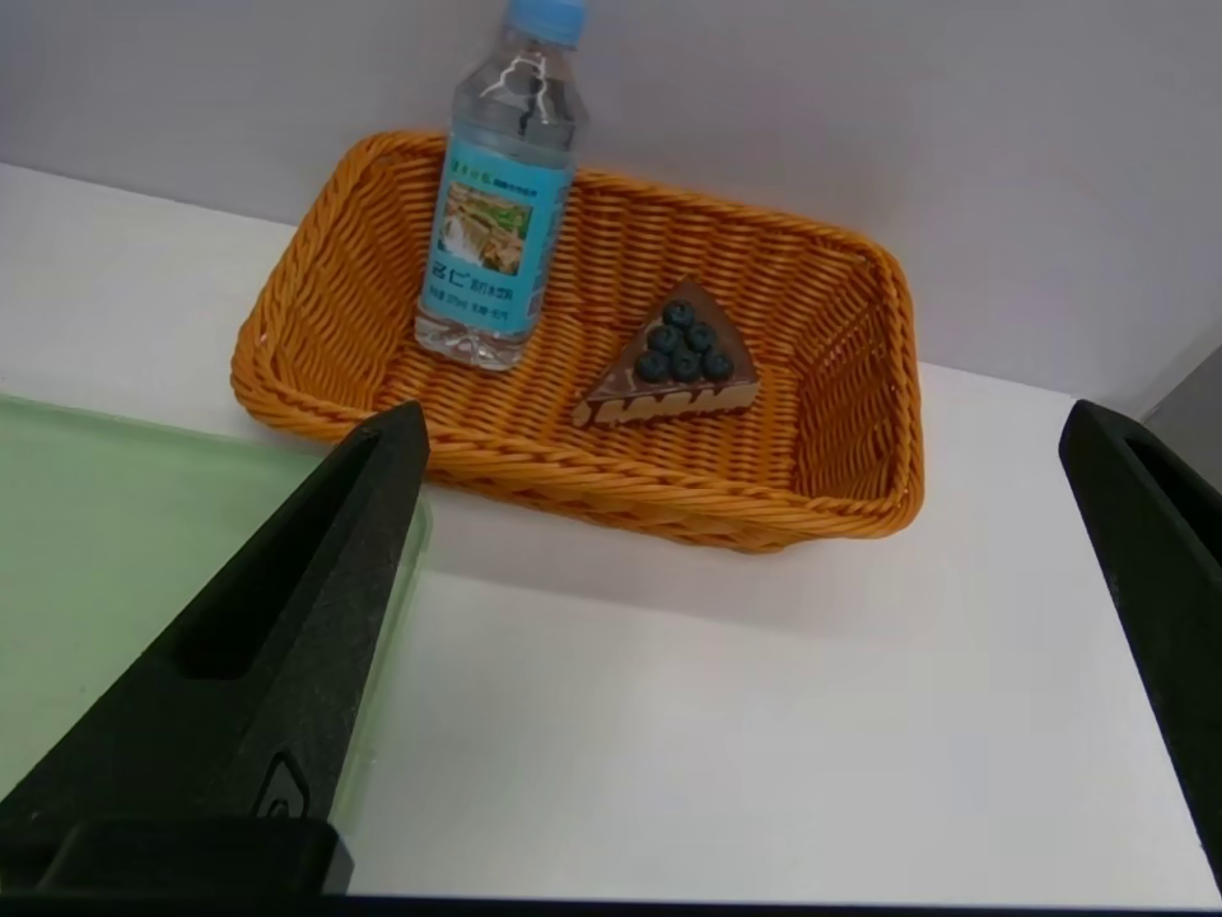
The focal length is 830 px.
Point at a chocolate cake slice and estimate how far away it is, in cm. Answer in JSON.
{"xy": [674, 364], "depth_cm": 40.8}
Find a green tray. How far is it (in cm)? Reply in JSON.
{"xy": [40, 573], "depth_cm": 35.0}
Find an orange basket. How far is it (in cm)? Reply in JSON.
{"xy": [637, 485], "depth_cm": 33.2}
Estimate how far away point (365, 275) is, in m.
0.419
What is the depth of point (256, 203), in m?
0.492
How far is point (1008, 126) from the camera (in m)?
0.416
